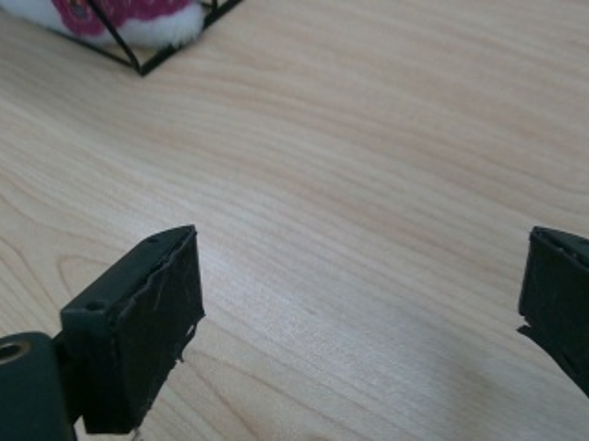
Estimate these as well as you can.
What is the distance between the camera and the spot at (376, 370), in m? Maybe 0.126 meters.
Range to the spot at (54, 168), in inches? The spot at (54, 168) sits about 7.5 inches away.
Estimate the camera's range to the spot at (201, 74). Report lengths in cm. Roughly 21.7 centimeters.
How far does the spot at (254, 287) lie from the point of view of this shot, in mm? The spot at (254, 287) sits about 147 millimeters away.
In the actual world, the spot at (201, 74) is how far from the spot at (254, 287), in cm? 12.9 centimeters
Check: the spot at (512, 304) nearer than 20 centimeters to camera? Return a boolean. True
